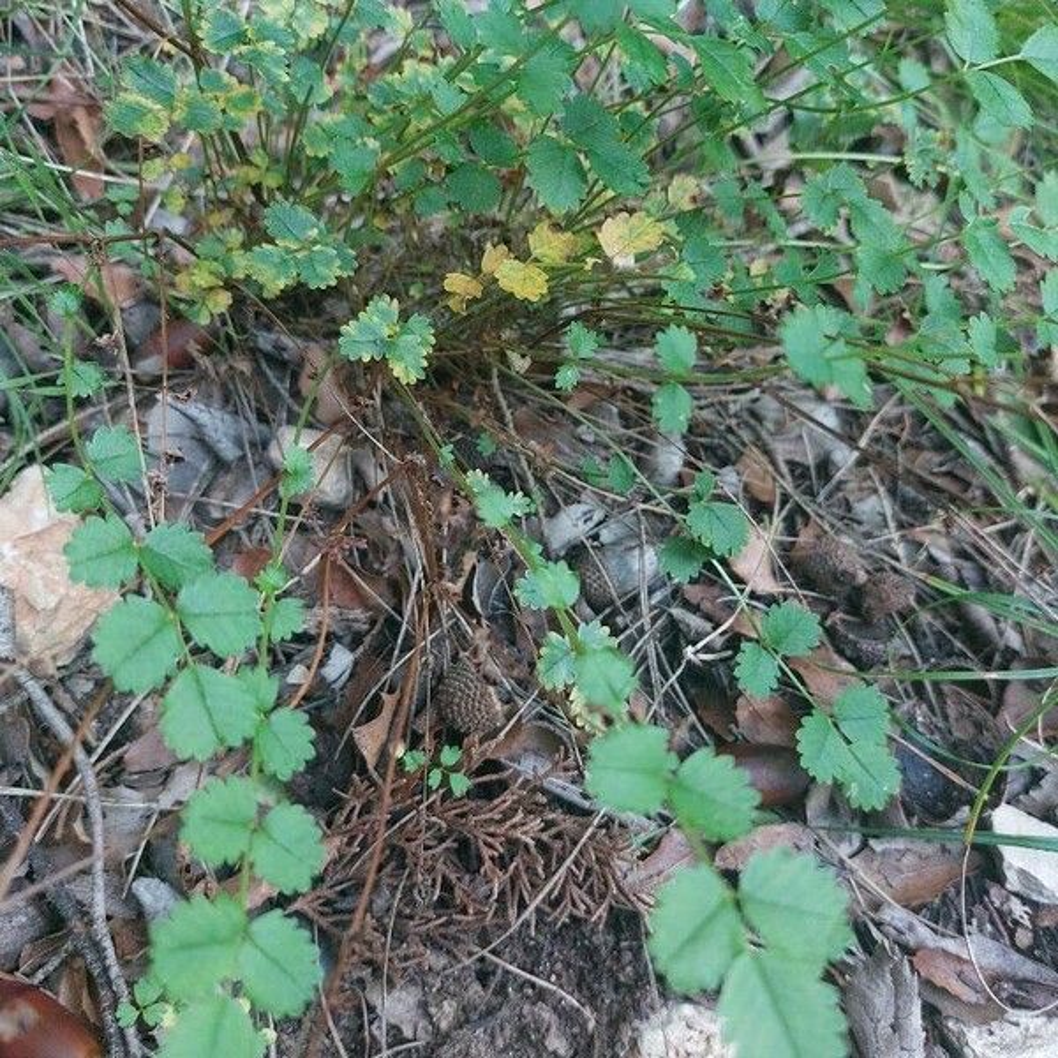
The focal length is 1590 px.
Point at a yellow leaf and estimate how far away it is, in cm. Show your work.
Location: (630, 237)
Endpoints: (600, 244), (663, 228)
Size in the image = √((663 - 600)² + (244 - 228)²) = 65 px
Actual size ≈ 1.6 cm
Depth = focal length · actual size / size in the image = 1590 · 1.6 / 65 = 39.1 cm
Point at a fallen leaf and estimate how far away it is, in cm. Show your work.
Location: (90, 279)
Endpoints: (52, 261), (140, 293)
Size in the image = √((140 - 52)² + (293 - 261)²) = 94 px
Actual size ≈ 2.5 cm
Depth = focal length · actual size / size in the image = 1590 · 2.5 / 94 = 42.3 cm
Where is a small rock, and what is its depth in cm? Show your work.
Location: (321, 466)
Endpoints: (281, 427), (351, 498)
Size in the image = √((351 - 281)² + (498 - 427)²) = 100 px
Actual size ≈ 2.6 cm
Depth = focal length · actual size / size in the image = 1590 · 2.6 / 100 = 41.3 cm
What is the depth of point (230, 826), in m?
0.30
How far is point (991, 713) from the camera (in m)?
0.42
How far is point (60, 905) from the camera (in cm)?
35.1
